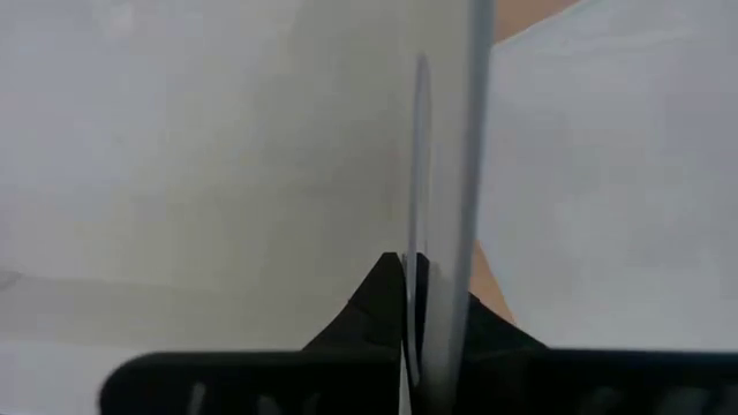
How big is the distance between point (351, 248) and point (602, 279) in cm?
12.2

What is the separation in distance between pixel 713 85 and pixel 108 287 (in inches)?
10.75

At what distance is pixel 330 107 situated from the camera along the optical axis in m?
0.149

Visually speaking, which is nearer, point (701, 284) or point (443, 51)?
point (443, 51)

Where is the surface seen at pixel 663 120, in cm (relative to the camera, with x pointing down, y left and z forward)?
(-3.5, -11.9, 15.0)

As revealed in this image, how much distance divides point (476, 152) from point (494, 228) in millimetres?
43

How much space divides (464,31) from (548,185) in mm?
78

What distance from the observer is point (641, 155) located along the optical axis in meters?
0.156

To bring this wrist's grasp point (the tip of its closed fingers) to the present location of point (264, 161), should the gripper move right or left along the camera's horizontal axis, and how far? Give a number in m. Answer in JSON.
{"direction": "left", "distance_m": 0.055}

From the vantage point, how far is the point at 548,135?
0.162 meters

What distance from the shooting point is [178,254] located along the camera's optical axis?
0.572 ft

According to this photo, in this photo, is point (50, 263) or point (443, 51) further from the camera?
point (50, 263)

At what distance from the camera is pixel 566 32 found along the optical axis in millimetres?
147

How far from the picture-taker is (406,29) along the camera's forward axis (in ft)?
0.461

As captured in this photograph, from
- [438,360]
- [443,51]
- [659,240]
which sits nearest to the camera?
[438,360]

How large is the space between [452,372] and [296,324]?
12.5 cm

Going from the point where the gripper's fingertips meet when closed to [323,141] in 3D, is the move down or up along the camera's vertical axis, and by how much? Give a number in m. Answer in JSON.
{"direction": "up", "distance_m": 0.046}

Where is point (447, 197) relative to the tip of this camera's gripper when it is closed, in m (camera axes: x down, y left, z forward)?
(-0.023, -0.024, 0.055)

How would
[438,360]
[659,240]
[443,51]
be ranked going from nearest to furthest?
[438,360]
[443,51]
[659,240]

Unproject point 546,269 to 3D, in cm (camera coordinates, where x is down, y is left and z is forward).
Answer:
(3.1, -8.7, 18.4)

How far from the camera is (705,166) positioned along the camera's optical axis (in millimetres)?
152

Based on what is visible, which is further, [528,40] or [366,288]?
[528,40]

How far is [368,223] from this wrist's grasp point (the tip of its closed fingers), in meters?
0.056

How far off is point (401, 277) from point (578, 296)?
0.141 metres

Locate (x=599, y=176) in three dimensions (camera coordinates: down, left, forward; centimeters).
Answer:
(-1.3, -10.1, 16.3)

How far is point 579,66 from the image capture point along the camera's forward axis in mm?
150

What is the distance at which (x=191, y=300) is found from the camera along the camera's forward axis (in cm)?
17.5
